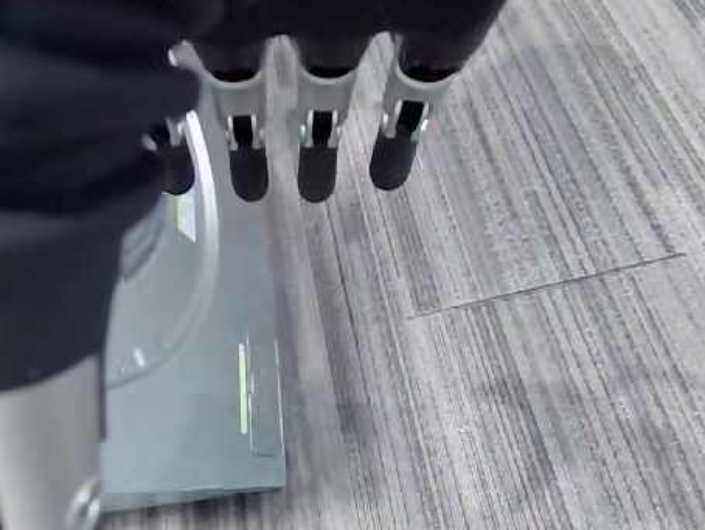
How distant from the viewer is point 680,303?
1.819 feet

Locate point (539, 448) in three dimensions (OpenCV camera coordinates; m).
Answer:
(0.193, 0.191, 0.514)

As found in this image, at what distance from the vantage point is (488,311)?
23.20 inches

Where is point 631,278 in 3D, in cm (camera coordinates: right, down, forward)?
(31.0, 1.7, 57.5)

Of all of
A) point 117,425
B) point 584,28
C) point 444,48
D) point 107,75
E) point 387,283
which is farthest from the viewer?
point 584,28

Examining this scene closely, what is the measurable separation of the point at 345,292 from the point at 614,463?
34.6 centimetres

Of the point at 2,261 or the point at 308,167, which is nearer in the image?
the point at 2,261

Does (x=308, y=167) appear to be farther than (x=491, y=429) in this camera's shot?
No

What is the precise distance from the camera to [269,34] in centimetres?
8.1

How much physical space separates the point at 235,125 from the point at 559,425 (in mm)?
491

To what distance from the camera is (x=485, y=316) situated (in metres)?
0.588

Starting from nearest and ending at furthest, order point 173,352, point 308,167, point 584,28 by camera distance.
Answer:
1. point 308,167
2. point 173,352
3. point 584,28

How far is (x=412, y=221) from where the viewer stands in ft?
2.211

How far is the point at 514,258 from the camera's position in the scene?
613 mm

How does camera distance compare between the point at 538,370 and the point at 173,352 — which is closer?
the point at 173,352

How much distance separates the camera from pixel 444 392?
1.830ft

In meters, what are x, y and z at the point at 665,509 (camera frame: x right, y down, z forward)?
(0.294, 0.231, 0.472)

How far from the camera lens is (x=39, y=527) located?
3.04 inches

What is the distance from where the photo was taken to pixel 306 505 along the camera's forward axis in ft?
1.741

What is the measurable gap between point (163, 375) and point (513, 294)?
1.348 feet

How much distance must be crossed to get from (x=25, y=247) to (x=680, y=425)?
0.597 m

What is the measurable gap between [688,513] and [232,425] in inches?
17.20

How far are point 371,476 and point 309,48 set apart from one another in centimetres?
50.1
